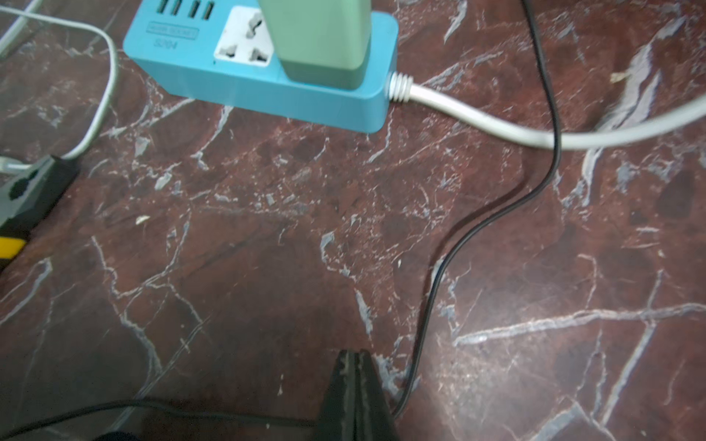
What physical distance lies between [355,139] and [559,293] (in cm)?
11.0

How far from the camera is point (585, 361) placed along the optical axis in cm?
9.7

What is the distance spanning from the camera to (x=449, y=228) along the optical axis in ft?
0.37

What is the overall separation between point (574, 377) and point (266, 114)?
17.8cm

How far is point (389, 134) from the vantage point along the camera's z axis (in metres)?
0.12

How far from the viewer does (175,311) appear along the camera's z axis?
4.77 inches

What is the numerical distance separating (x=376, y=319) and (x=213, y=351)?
7.7 centimetres

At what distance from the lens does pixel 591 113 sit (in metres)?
0.11

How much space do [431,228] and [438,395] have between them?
6.4 cm

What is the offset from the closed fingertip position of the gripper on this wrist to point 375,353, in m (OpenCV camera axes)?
(0.010, 0.003, 0.010)

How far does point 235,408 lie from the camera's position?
0.358ft

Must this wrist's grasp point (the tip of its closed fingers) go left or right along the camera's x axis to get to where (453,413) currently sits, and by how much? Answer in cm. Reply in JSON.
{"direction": "right", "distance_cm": 4.0}

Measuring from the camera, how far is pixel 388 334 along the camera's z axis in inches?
4.19

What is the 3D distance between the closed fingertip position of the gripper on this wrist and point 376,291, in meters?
0.03

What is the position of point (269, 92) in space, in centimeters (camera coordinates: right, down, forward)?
(-4.0, -5.7, 11.9)

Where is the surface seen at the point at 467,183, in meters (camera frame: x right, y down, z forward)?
(0.053, -0.016, 0.114)

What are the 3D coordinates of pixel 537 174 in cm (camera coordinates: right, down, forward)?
(8.4, -1.9, 11.1)

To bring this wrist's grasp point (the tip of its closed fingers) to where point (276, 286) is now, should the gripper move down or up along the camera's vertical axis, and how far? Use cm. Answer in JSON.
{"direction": "up", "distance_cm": 2.1}

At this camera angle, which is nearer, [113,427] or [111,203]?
[113,427]

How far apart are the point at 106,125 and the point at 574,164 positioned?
0.25m

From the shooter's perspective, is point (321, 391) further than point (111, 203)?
No

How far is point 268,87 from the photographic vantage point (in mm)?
117

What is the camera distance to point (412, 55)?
0.13 metres

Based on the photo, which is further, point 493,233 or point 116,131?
point 116,131

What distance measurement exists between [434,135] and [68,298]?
8.08 inches
